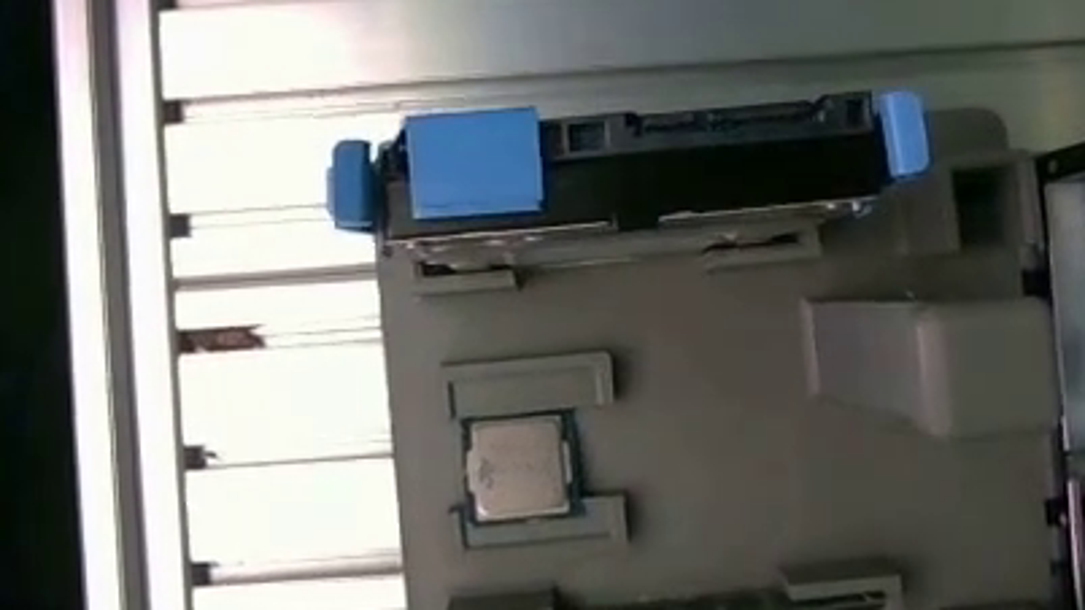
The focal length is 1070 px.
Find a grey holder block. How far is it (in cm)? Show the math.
Location: (546, 384)
Opposite edges: (445, 393), (614, 378)
Size in the image = √((614 - 445)² + (393 - 378)²) = 170 px
Physical size ≈ 5.6 cm
Depth = focal length · physical size / size in the image = 1070 · 5.6 / 170 = 35.2 cm
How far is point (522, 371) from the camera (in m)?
0.350
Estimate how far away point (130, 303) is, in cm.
36.6
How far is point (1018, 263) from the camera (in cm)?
36.6
